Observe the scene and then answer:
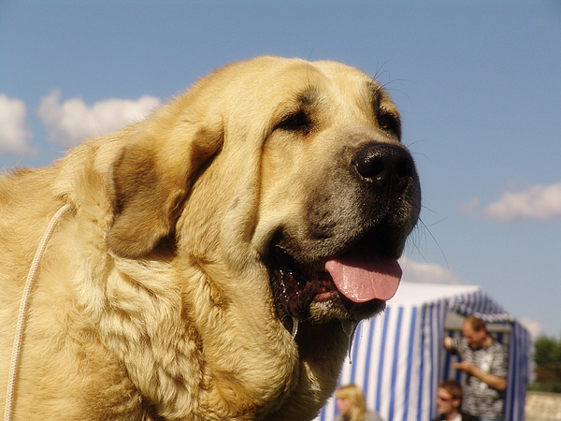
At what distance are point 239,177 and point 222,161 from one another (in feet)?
0.42

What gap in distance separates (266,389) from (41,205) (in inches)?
53.2

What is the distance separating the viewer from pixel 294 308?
259 centimetres

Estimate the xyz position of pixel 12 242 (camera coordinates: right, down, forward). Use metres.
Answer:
(-1.23, 0.15, 2.61)

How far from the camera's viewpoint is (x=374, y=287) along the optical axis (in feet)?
8.36

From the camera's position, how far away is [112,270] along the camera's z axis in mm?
2449

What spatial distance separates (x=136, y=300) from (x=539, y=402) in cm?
2965

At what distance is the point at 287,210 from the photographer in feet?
8.53

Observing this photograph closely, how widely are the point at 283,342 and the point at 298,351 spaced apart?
0.11 m

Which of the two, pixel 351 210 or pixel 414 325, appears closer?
pixel 351 210

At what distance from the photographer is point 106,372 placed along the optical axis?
230cm

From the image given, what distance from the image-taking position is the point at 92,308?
2348 mm

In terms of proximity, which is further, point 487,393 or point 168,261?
point 487,393

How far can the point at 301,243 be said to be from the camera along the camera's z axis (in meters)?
2.59

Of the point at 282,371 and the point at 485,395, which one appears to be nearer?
the point at 282,371

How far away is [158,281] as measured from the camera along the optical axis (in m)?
2.45

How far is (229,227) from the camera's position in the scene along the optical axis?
257 centimetres

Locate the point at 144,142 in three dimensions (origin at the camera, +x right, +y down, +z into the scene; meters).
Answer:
(-0.63, -0.31, 2.64)

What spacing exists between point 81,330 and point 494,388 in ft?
25.1

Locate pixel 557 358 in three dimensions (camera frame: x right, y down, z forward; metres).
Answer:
(22.72, 12.14, 46.69)

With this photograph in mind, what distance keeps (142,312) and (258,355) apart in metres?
0.55
